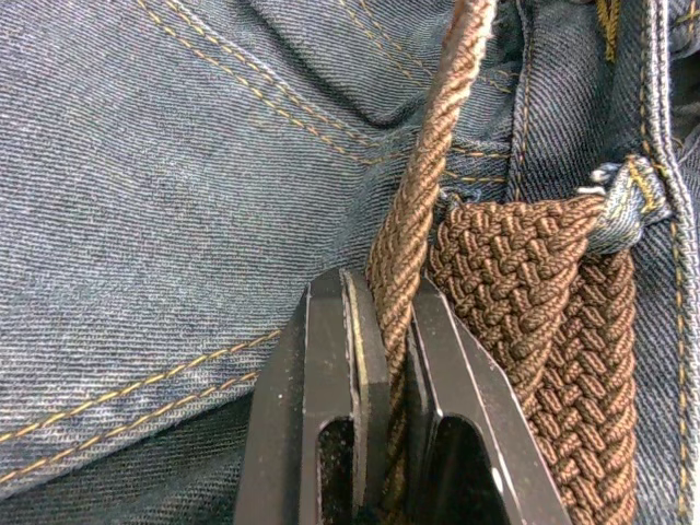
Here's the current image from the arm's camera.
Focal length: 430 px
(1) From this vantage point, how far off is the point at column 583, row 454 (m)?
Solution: About 0.074 m
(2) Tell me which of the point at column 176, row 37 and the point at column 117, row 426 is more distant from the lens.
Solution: The point at column 176, row 37
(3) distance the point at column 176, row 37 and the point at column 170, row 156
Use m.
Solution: About 0.032 m
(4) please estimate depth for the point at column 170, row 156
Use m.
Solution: About 0.099 m
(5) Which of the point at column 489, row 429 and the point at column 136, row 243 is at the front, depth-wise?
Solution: The point at column 489, row 429
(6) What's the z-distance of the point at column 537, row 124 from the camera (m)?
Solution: About 0.104 m
